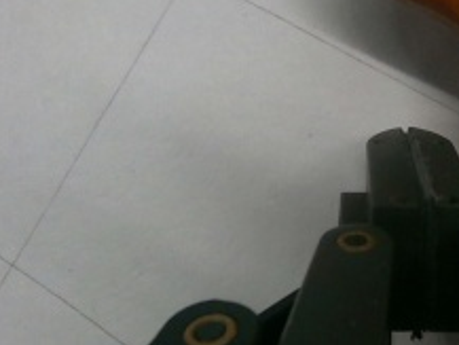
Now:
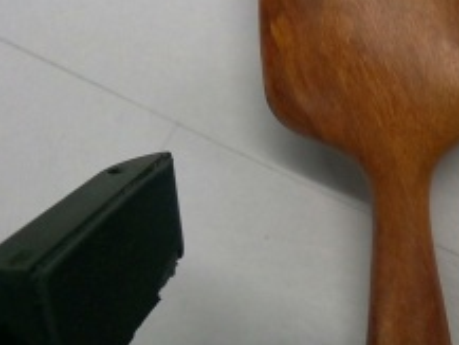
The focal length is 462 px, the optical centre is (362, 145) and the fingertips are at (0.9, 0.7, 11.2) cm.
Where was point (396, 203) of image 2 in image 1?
out of view
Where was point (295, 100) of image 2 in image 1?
out of view
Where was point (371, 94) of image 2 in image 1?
out of view
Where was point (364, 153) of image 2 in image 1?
out of view
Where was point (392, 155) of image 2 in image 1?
out of view
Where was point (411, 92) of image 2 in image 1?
out of view
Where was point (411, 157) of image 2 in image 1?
out of view
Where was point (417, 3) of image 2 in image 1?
out of view
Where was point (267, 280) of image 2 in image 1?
[310, 192]
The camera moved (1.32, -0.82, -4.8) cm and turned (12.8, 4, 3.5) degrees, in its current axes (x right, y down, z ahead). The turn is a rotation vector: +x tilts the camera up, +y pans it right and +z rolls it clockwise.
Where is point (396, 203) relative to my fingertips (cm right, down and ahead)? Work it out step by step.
Same point in image 1: out of view, so can't triangulate
Depth by eye ≈ 13.0 cm
Right of the camera = (x − centre x) × depth / focal length = (396 − 362) × 13.0 / 462 = 1.0 cm
Down from the camera = (y − centre y) × depth / focal length = (203 − 145) × 13.0 / 462 = 1.6 cm
Offset = (right, down, depth) − fingertips = (1.0, 1.6, 13.0) − (0.9, 0.7, 11.2) = (0.1, 0.9, 1.8) cm
Between the fingers? maybe
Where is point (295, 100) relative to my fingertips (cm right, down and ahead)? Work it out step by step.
Same point in image 1: out of view, so can't triangulate
Depth by eye ≈ 14.0 cm
Right of the camera = (x − centre x) × depth / focal length = (295 − 362) × 14.0 / 462 = -2.0 cm
Down from the camera = (y − centre y) × depth / focal length = (100 − 145) × 14.0 / 462 = -1.4 cm
Offset = (right, down, depth) − fingertips = (-2.0, -1.4, 14.0) − (0.9, 0.7, 11.2) = (-2.9, -2.1, 2.8) cm
Between the fingers? no
